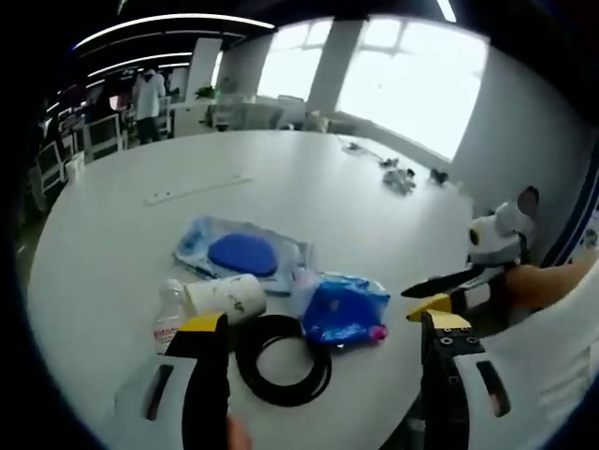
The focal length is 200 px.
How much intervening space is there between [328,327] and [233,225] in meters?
0.234

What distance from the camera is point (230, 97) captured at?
2238 millimetres

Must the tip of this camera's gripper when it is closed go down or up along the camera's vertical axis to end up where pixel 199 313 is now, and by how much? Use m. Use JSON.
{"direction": "down", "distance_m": 0.027}

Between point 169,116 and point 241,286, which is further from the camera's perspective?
point 169,116

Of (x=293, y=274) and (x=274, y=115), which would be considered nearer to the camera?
(x=293, y=274)

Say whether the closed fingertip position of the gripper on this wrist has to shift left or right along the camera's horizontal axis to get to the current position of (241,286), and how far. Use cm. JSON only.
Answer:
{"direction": "left", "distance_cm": 8.1}

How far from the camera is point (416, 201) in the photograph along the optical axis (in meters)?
0.727

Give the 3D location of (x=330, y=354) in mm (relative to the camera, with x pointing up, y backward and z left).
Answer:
(-150, -209, -14)

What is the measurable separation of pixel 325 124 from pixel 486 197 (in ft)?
6.370

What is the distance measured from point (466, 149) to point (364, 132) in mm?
1286

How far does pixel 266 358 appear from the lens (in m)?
0.187

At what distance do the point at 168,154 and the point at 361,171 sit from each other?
0.793 meters

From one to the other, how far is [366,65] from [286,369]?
9.697 feet

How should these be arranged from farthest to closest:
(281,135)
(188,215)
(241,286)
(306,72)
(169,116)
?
(306,72)
(169,116)
(281,135)
(188,215)
(241,286)

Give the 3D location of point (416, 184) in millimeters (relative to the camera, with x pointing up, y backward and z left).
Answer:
(251, -946, -521)

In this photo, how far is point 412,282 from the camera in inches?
13.72

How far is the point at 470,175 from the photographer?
1.584m

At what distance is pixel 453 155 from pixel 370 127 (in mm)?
1085

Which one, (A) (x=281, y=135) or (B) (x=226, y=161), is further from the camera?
(A) (x=281, y=135)

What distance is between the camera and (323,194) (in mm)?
540

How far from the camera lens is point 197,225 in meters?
0.287

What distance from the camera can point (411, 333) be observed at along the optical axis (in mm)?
257

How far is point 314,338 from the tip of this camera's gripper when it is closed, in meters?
0.088

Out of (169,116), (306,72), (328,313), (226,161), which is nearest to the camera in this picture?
(328,313)

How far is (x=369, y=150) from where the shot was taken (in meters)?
1.258

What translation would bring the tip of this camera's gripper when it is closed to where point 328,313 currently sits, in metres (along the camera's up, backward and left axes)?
(-0.046, -0.096, -0.013)

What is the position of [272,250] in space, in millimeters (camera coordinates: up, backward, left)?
(-31, -315, 75)
